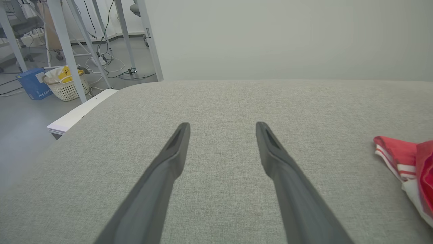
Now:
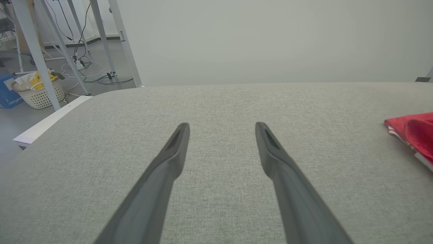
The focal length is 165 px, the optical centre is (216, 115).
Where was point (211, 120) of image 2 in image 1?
[235, 111]
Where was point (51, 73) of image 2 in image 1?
[78, 68]
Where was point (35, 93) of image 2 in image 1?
[63, 86]
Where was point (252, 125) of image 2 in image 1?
[275, 117]
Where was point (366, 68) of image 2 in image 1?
[389, 67]
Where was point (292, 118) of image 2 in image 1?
[313, 111]
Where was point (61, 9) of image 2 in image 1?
[85, 8]
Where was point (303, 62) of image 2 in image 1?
[323, 60]
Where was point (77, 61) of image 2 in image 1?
[100, 58]
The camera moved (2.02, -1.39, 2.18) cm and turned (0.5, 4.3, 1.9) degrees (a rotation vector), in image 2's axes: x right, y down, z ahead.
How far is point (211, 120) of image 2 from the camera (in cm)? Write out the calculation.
Match in image 1: (235, 111)
Lens distortion: small
Corrected for the turn = (235, 111) rotated by (-0.5, -4.3, -1.9) degrees = (222, 112)
Disparity in x = 222 - 211 = 11 px
Pixels from centre = 222 - 216 = 6 px
Depth = (focal length · move right - pixels from centre · move ahead) / disparity = (165 · 2.02 - 6 · 2.18) / 11 = (333.3 - 13.08) / 11 = 320.22 / 11 = 29.1 cm
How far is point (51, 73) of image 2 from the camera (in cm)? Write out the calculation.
Match in image 1: (78, 68)
Lens distortion: too large to triangulate
Estimated depth ≈ 108.4 cm
